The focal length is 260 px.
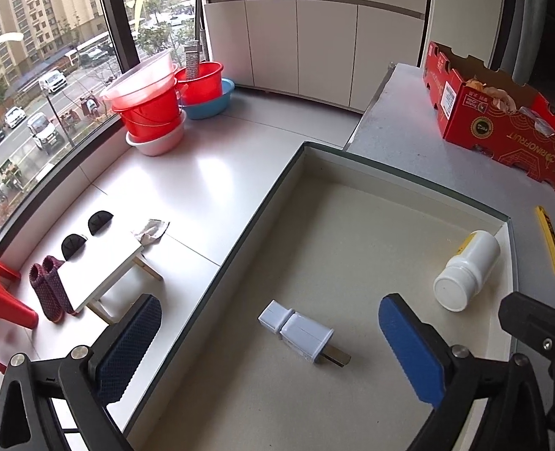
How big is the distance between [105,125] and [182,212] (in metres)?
0.707

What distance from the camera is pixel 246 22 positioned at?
3.369ft

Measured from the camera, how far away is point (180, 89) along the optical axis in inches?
44.74

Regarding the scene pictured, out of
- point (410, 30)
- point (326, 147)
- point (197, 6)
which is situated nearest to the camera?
point (326, 147)

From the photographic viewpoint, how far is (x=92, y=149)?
1.006 meters

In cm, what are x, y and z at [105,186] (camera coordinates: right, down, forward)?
(-82.4, -18.6, 104.5)

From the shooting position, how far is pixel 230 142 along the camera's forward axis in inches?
45.59

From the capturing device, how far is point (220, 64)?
117.7cm

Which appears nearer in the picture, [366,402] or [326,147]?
[366,402]

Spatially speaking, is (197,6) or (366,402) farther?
(197,6)

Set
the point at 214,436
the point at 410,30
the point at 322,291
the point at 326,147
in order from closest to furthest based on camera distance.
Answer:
the point at 214,436
the point at 322,291
the point at 326,147
the point at 410,30

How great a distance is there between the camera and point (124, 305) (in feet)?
2.330

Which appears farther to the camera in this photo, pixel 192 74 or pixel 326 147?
pixel 192 74

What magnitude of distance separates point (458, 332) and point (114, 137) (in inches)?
57.50

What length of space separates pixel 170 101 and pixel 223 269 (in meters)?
1.121

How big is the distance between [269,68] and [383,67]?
0.613m

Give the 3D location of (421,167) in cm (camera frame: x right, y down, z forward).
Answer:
(15.9, -6.3, 25.0)

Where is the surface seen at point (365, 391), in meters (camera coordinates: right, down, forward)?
(0.055, 0.102, 0.130)

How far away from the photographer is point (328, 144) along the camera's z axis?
111.2 centimetres

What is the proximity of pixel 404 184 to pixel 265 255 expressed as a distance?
129 mm

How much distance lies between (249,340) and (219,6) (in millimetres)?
1528

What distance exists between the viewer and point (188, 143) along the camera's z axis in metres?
1.176

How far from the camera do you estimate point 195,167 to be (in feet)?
3.498
